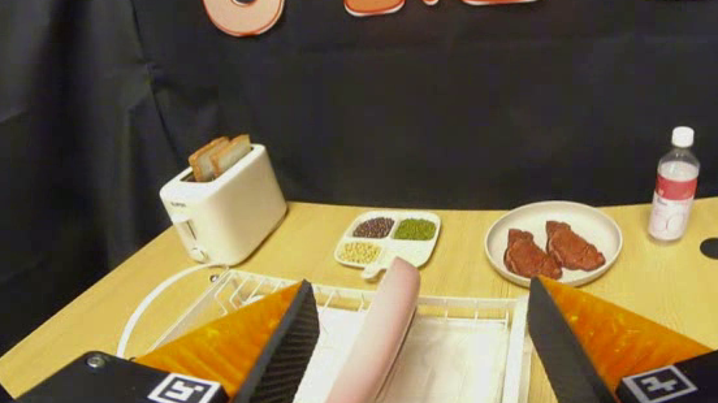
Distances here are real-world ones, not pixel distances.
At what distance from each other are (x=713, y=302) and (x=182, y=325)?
0.616 meters

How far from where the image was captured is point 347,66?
73.0cm

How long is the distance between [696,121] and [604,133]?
163 mm

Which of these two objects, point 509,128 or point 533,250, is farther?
point 509,128

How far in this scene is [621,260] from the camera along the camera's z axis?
0.500 m

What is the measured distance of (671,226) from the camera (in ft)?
1.508

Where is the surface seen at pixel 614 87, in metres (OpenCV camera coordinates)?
(0.390, -0.184, 0.544)

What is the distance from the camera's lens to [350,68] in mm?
727

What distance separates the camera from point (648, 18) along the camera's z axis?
17.99 inches

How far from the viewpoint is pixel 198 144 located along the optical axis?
3.342 feet

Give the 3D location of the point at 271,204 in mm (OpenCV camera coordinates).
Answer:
(-154, 11, 745)

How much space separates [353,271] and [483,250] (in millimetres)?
190

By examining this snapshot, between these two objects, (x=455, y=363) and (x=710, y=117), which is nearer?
(x=455, y=363)

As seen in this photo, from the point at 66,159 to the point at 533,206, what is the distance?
0.996 m

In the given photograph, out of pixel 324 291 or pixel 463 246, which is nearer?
pixel 324 291

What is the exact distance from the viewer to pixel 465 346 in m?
0.435

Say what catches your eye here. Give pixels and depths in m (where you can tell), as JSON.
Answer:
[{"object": "small black disc", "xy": [717, 248], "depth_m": 0.438}, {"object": "white toaster", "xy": [220, 204], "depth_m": 0.615}, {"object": "bottle", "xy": [673, 185], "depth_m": 0.432}, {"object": "white wire dish rack", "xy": [432, 388]}]

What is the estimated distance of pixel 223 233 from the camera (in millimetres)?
628
